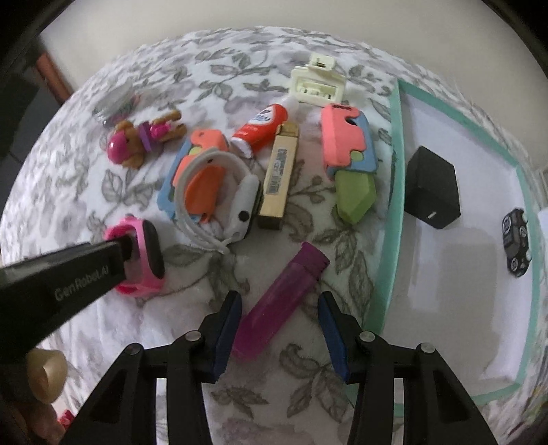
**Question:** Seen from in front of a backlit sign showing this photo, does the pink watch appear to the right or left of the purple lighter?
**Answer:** Left.

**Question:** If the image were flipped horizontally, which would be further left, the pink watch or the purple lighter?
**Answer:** The purple lighter.

